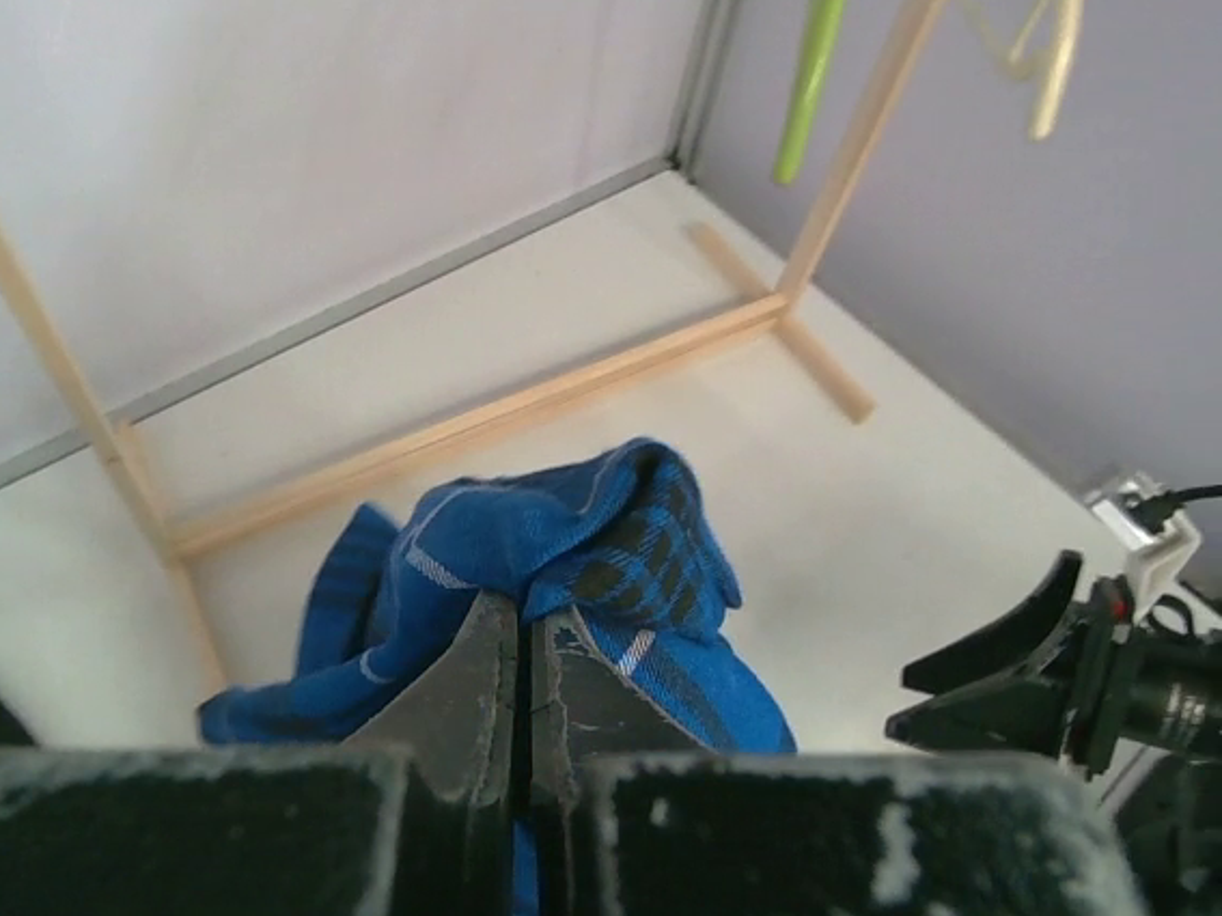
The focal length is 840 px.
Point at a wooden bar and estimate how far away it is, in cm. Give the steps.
Location: (554, 395)
Opposite edges: (174, 546), (783, 304)
Size in pixels = sqrt((783 - 174)**2 + (546 - 304)**2) = 655 px
Real size ~ 58.5 cm
Depth = focal length * real size / size in pixels = 840 * 58.5 / 655 = 75.0 cm
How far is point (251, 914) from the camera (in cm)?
3.0
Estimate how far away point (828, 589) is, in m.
0.689
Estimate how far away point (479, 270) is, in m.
0.850
